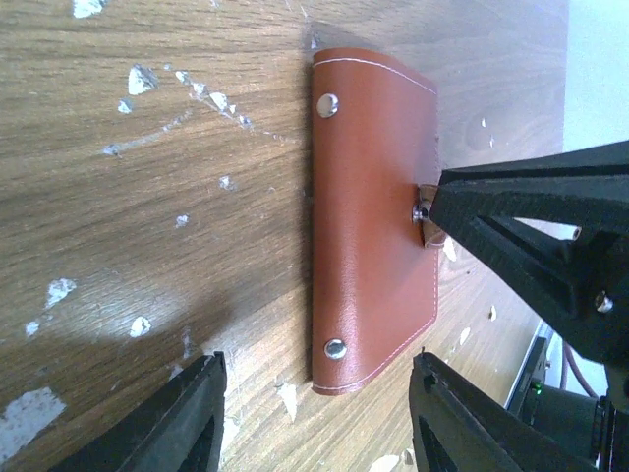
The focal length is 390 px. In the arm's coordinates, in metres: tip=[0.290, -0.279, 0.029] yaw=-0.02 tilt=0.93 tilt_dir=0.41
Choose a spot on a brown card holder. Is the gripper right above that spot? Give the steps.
Brown card holder: pixel (374, 275)
Going straight down, the gripper lands at: (256, 356)
Offset right in the picture ≈ 0.041 m
Offset up in the picture ≈ 0.019 m
Picture right, in the arm's axes = (cos(yaw), sin(yaw)) = (cos(-0.02), sin(-0.02)) = (1.000, -0.020)
Picture up, in the arm's axes = (-sin(yaw), cos(yaw)) = (0.020, 1.000)
Move = offset right × picture right + offset up × picture up = 0.041 × (1.000, -0.020) + 0.019 × (0.020, 1.000) = (0.041, 0.018) m
Goal = tip + move = (0.290, -0.279) + (0.041, 0.018) = (0.331, -0.261) m
Distance to move = √(0.041² + 0.018²) = 0.045 m
Lined up (within 0.02 m)? 0.045 ≥ 0.02, so no
